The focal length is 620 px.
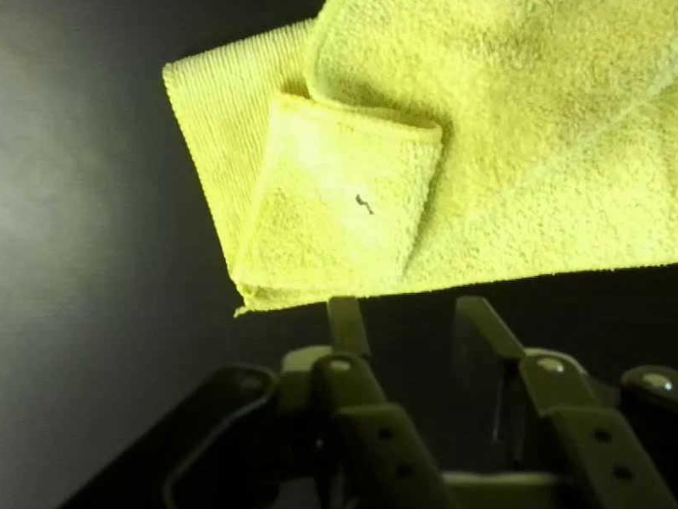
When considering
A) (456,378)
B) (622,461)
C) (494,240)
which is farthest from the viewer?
(456,378)

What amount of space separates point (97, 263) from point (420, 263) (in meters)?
0.15

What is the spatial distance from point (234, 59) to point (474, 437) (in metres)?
0.23

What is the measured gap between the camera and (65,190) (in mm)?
271

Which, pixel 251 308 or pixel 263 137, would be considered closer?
pixel 263 137

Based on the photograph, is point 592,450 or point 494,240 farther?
point 494,240

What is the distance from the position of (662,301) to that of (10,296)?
0.31m

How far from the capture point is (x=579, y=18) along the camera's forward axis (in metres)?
0.23

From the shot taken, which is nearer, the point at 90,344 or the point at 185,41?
the point at 185,41

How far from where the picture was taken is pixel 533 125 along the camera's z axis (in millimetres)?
249

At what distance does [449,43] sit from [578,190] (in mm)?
83

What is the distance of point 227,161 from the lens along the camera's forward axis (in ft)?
0.84

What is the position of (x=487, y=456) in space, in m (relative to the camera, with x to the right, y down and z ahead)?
(0.082, 0.112, 0.353)

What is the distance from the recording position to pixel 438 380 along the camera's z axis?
12.83 inches

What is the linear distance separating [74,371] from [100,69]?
16.3 centimetres

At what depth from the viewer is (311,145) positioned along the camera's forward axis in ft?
0.81

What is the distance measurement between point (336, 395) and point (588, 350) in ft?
0.78

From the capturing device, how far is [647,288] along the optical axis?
0.30 m

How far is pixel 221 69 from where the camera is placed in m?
0.24

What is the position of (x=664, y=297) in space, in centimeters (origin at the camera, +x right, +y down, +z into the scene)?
(15.1, 2.0, 30.1)

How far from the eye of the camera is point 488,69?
24.2 centimetres

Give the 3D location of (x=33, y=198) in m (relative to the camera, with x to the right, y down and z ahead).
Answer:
(-0.138, -0.025, 0.272)

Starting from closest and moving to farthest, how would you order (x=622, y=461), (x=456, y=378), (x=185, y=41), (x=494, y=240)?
(x=622, y=461), (x=185, y=41), (x=494, y=240), (x=456, y=378)
